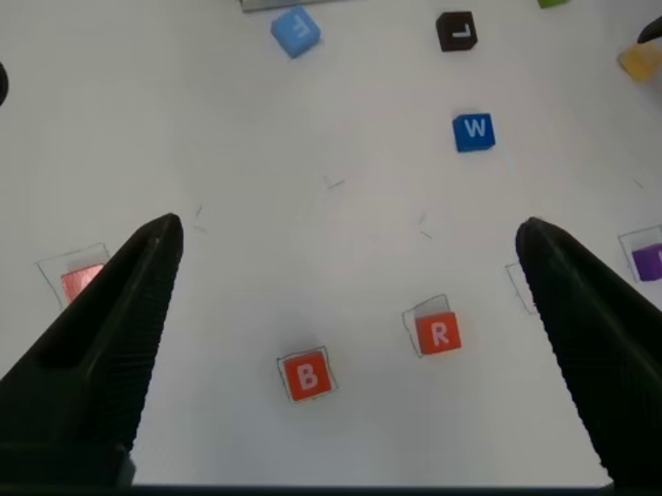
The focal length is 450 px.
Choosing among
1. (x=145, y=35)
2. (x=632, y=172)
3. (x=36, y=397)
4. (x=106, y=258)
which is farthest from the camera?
(x=632, y=172)

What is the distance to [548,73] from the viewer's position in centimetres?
43.3

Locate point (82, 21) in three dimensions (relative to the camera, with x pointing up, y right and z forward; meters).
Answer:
(0.179, -0.196, 0.339)

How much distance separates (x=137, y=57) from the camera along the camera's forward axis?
34.6 cm

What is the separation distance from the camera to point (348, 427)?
0.348 m

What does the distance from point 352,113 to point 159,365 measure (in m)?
0.256

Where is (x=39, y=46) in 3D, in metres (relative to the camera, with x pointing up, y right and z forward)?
(0.156, -0.225, 0.330)

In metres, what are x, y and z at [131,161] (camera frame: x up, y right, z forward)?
(0.067, -0.154, 0.336)

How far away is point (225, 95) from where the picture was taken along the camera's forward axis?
14.11 inches

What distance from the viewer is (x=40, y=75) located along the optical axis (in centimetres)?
32.8

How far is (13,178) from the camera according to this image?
315mm

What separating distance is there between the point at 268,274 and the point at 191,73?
0.175 m

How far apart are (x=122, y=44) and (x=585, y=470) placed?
525 mm

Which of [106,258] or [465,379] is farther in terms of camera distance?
[465,379]

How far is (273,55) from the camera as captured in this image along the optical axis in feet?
1.219

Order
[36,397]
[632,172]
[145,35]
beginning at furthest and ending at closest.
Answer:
[632,172]
[145,35]
[36,397]

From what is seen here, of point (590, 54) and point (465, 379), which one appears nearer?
point (465, 379)

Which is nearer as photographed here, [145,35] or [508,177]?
[145,35]

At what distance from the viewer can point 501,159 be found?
0.410m

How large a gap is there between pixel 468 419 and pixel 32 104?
0.425 meters

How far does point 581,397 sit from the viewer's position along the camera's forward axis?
0.094 m

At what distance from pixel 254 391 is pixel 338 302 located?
95 millimetres

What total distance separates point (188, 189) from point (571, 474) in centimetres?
40.0
